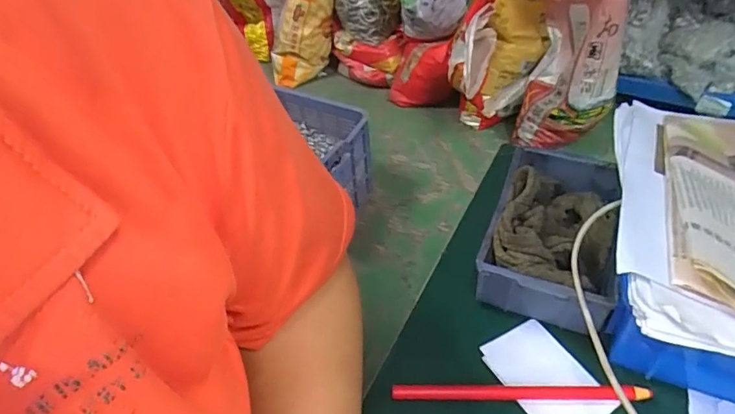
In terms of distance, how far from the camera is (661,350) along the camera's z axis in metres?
0.320

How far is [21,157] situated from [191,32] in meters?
0.068

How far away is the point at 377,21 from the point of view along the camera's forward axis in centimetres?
267.6

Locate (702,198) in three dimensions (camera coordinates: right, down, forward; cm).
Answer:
(19.6, -0.5, 28.5)

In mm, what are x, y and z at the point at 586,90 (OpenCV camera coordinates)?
(652, -347, 1458)

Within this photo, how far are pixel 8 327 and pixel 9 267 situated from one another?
0.047ft

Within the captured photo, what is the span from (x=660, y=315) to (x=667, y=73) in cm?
158.2

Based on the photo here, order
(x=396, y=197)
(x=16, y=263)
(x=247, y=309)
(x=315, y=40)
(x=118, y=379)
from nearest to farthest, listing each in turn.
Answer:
(x=16, y=263) → (x=118, y=379) → (x=247, y=309) → (x=396, y=197) → (x=315, y=40)

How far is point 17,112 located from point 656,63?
1.798 m

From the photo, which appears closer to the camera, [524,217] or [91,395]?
[91,395]

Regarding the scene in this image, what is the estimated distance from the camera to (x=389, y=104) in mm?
2304

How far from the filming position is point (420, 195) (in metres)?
1.660

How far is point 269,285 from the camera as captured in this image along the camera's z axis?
0.229 meters

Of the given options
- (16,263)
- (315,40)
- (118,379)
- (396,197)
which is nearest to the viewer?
(16,263)

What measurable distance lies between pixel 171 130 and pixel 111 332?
6.3 cm

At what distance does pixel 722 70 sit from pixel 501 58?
0.657 m

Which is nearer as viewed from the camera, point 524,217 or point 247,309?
point 247,309

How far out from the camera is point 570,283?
1.074 ft

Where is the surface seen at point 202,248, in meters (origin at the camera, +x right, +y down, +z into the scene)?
(-0.058, 0.015, 0.171)

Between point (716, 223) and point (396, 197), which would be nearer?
point (716, 223)

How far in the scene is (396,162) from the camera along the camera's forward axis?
1.861m

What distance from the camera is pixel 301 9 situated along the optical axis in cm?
253.6

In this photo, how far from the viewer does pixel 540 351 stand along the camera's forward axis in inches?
14.02
